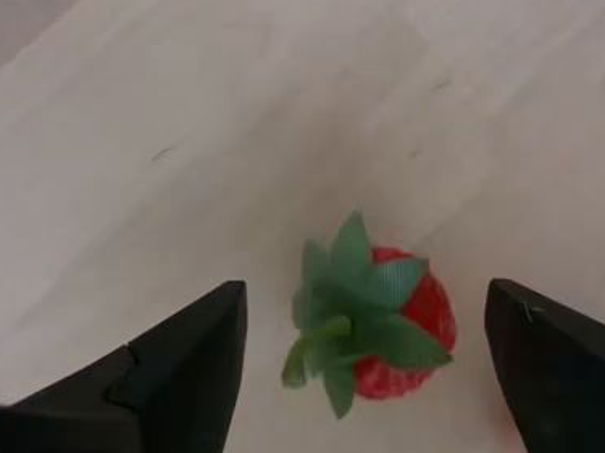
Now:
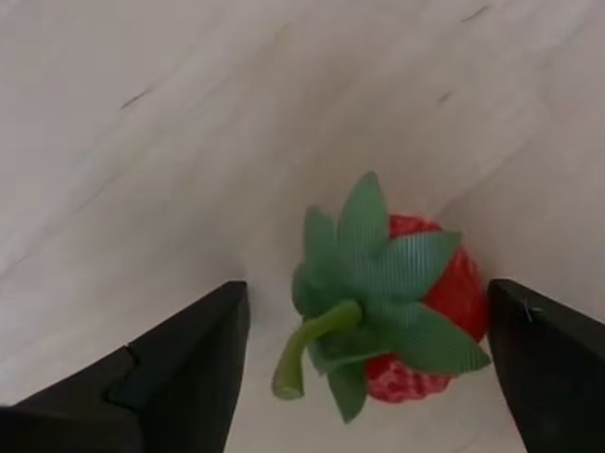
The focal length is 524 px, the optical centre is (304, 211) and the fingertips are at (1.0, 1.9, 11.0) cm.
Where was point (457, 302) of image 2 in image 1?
[428, 315]
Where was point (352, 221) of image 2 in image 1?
[342, 252]
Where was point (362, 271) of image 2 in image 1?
[350, 291]
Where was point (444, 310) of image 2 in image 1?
[418, 321]
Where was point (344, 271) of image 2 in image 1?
[335, 291]
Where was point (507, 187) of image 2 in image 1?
[466, 222]
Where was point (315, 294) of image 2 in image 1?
[311, 309]
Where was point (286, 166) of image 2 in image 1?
[285, 206]
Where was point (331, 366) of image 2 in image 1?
[326, 366]
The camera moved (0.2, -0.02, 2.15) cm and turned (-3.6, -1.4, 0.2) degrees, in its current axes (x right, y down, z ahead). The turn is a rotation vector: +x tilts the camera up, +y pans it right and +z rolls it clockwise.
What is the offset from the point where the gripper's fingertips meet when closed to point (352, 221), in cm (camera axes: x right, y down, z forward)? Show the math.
Match in image 1: (342, 252)
Lens distortion: small
With the camera's turn undone = (342, 252) rotated by (3.6, 1.4, -0.2) degrees = (355, 219)
Shift in x = 355 - 352 = 3 px, too small to triangulate
Depth by eye ≈ 9.1 cm
Right of the camera = (x - centre x) · depth / focal length = (352 - 304) · 9.1 / 524 = 0.8 cm
Down from the camera = (y - centre y) · depth / focal length = (221 - 211) · 9.1 / 524 = 0.2 cm
Offset = (right, down, depth) - fingertips = (0.8, 0.2, 9.1) - (1.0, 1.9, 11.0) = (-0.2, -1.7, -1.9) cm
Would closing now pinch that exact spot? no
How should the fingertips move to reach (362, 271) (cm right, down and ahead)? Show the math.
Match in image 1: (350, 291)
Lens distortion: small
With the camera's turn undone = (350, 291) rotated by (3.6, 1.4, -0.2) degrees = (363, 258)
Shift in y = 258 - 271 = -13 px
Pixels from centre = 258 - 211 = 47 px
Depth = (focal length · move down - pixels from centre · move ahead) / shift = (524 · (-0.02) - 47 · 2.15) / (-13) = (-10.48 - 101.05) / (-13) = -111.53 / (-13) = 8.6 cm
Right of the camera = (x - centre x) · depth / focal length = (362 - 304) · 8.6 / 524 = 1.0 cm
Down from the camera = (y - centre y) · depth / focal length = (271 - 211) · 8.6 / 524 = 1.0 cm
Offset = (right, down, depth) - fingertips = (1.0, 1.0, 8.6) - (1.0, 1.9, 11.0) = (0.0, -0.9, -2.4) cm
Would closing now pinch that exact spot? maybe
